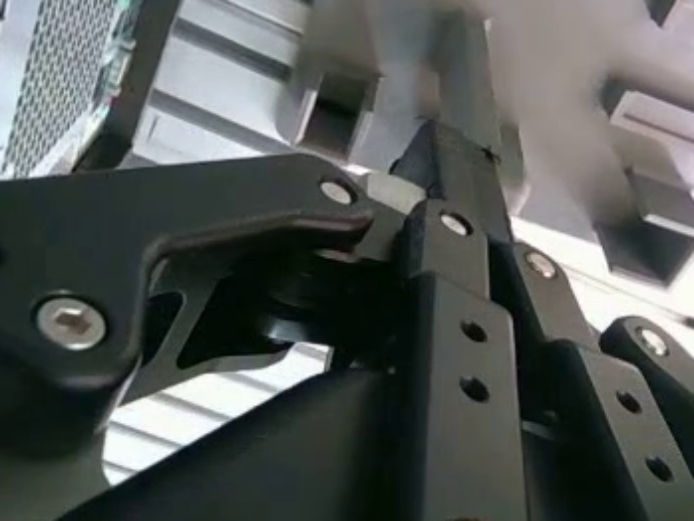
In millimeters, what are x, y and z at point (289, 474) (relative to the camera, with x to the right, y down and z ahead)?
(-5, 20, 76)

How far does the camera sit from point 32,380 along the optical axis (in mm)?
71

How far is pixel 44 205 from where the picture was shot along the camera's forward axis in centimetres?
8.9

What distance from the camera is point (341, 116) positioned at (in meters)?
0.35

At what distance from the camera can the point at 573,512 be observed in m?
0.09

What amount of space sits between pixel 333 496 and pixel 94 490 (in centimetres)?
2.2

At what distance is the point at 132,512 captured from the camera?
0.07 meters

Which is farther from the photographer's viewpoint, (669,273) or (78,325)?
(669,273)

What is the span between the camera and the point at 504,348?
0.10m

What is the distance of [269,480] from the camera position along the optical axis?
74mm

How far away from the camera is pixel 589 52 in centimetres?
34.4

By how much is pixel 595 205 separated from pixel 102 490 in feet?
1.15

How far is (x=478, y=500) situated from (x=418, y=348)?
2.2 centimetres

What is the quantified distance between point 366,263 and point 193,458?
0.05m

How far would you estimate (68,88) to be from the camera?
0.28m

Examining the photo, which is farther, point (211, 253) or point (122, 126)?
point (122, 126)

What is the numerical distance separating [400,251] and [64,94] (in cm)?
20.7

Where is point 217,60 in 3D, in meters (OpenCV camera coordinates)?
(-0.061, -0.094, 0.370)

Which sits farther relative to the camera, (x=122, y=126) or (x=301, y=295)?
(x=122, y=126)

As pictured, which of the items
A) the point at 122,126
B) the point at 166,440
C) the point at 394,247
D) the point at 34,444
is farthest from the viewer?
the point at 166,440

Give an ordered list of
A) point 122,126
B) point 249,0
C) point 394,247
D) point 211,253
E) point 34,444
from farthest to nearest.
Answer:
point 122,126 > point 249,0 > point 394,247 > point 211,253 > point 34,444

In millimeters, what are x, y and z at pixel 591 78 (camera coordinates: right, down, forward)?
(112, -83, 351)

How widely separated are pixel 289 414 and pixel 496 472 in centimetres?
2.2
